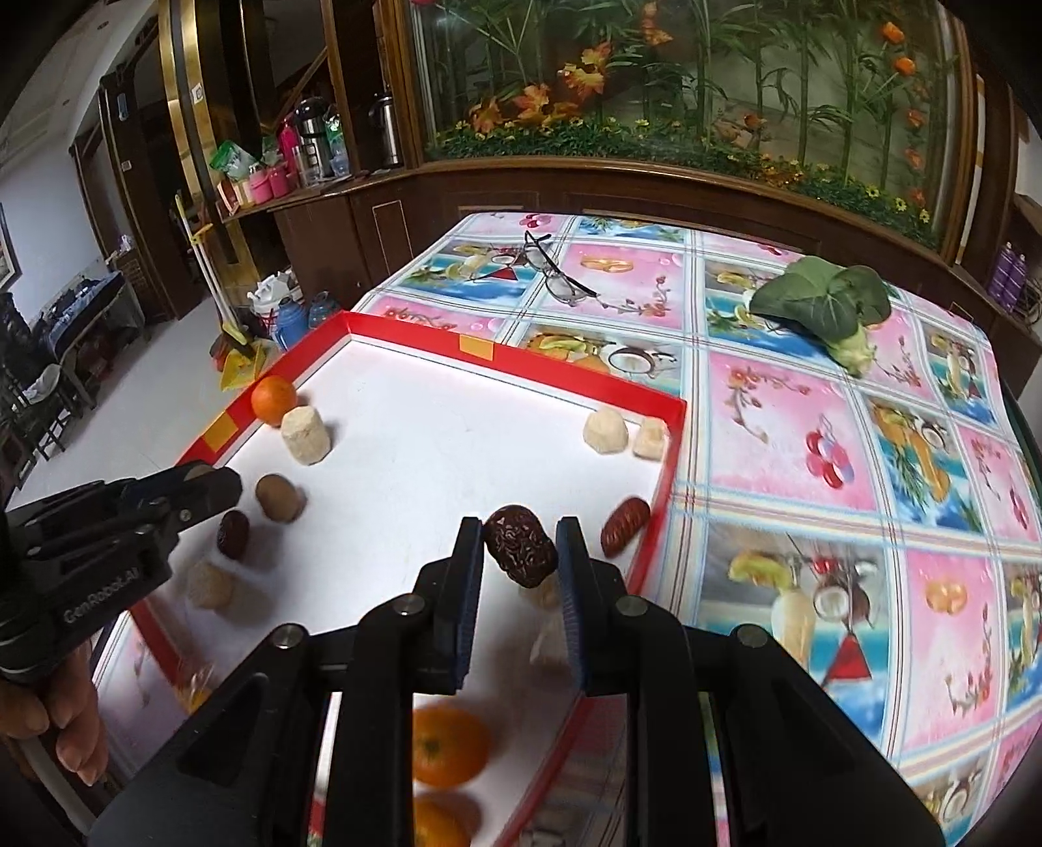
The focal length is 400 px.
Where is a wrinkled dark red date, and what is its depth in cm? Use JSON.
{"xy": [631, 513], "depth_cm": 16.8}
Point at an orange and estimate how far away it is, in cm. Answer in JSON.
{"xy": [273, 398], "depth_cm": 21.2}
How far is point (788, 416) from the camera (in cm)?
21.7
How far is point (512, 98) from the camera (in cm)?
83.6
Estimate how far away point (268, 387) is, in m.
0.212
